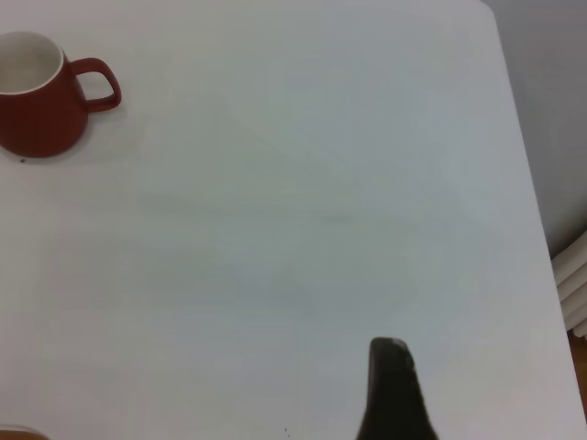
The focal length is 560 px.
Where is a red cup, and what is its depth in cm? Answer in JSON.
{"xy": [37, 110], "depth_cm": 48.2}
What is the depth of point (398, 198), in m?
0.560
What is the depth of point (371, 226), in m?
0.541
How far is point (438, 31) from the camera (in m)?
0.690
